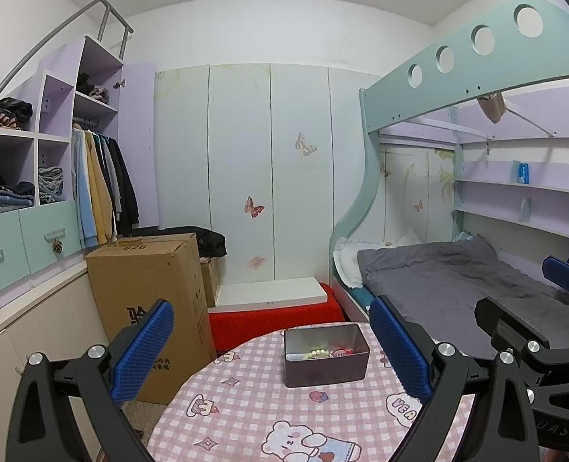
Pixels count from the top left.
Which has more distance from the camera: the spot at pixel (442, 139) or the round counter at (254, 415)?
the spot at pixel (442, 139)

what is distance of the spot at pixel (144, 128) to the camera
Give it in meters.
around 1.258 m

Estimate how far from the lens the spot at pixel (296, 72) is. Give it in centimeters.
around 138.4 cm

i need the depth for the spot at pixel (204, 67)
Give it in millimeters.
around 1292 mm

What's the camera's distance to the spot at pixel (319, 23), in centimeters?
around 132.3 cm

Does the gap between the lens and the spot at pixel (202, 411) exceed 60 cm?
no

